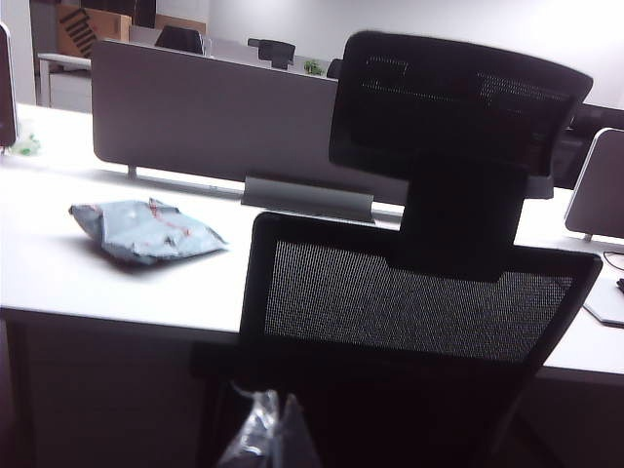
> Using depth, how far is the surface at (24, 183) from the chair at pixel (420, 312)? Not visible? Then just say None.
approx. 1003 mm
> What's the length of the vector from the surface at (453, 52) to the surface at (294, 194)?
approx. 825 mm
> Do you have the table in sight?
yes
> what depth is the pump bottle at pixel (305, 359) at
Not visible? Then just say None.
None
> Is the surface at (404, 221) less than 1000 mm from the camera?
yes
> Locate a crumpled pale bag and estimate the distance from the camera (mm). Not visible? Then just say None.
(146, 230), 846 mm
